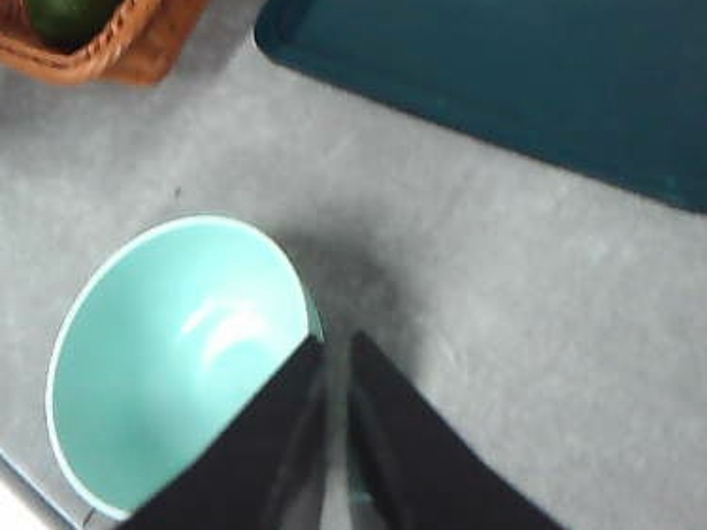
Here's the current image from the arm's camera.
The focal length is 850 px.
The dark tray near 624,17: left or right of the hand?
Right.
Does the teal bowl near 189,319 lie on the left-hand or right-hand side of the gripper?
Left.
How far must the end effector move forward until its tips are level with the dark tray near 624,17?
269 mm.
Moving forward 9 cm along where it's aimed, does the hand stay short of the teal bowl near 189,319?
Yes.
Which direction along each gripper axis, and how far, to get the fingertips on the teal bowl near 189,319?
Left 65 mm, down 137 mm, forward 231 mm.
